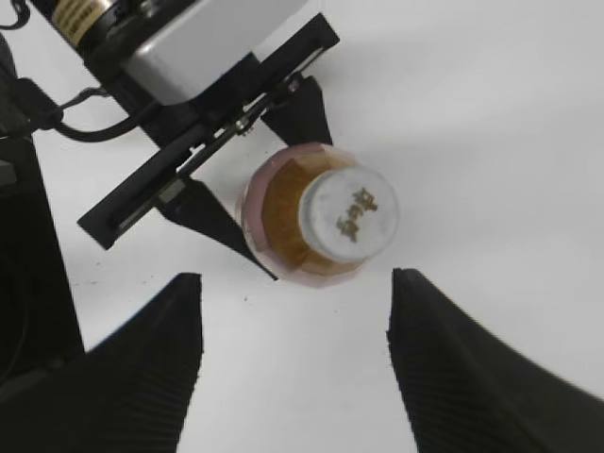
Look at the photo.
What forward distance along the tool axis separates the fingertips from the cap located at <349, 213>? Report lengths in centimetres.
2.5 centimetres
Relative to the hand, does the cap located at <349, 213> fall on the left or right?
Right
